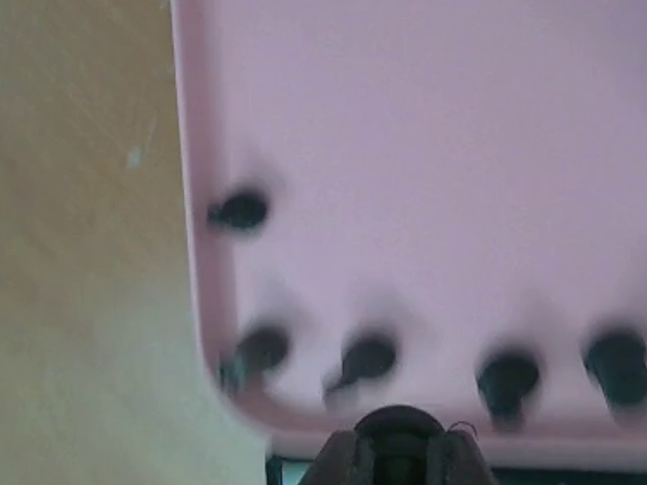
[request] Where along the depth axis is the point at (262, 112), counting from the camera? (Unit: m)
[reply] 0.219m.
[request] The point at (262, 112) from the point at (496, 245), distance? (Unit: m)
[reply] Somewhere around 0.085m.
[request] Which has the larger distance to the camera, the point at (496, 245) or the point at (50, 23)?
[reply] The point at (50, 23) is the more distant one.
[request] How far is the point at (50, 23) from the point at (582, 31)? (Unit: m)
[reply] Roughly 0.178m in a straight line.
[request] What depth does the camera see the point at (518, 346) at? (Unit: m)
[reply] The point at (518, 346) sits about 0.201m away.
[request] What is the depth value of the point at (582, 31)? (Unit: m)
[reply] 0.186m, roughly.
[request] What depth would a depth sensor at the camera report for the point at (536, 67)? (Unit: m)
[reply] Its depth is about 0.191m.
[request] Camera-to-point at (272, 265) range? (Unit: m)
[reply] About 0.224m.
